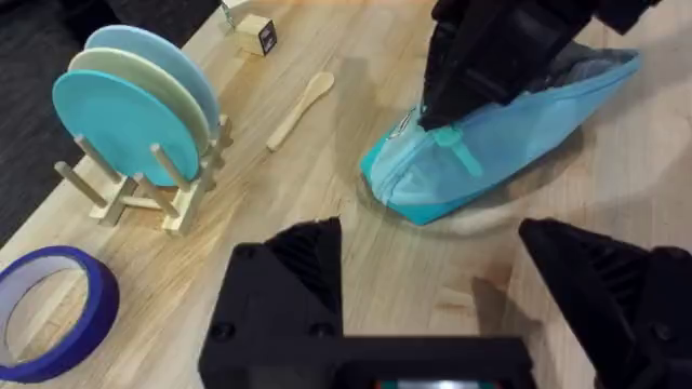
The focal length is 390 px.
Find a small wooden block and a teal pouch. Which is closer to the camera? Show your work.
Small wooden block: at (257, 32), depth ≈ 42.4 cm
Teal pouch: at (487, 141), depth ≈ 27.6 cm
Comparison: 27.6 < 42.4
Closer to the camera: teal pouch
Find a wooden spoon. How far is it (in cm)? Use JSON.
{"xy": [317, 86], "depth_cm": 40.9}
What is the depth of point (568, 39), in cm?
17.0
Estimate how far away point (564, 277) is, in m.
0.170
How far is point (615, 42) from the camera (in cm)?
41.5
